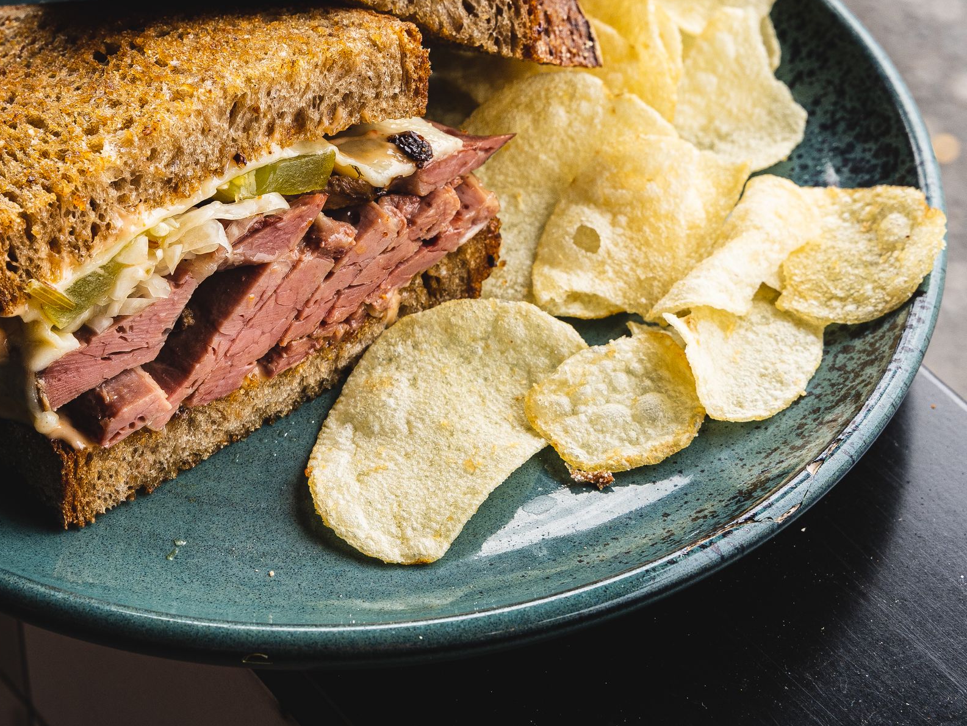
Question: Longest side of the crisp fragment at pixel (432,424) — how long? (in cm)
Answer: 6.1 centimeters

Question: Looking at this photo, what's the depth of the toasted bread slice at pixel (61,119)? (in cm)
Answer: 46.9 centimeters

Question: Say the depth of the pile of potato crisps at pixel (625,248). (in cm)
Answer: 51.4 centimeters

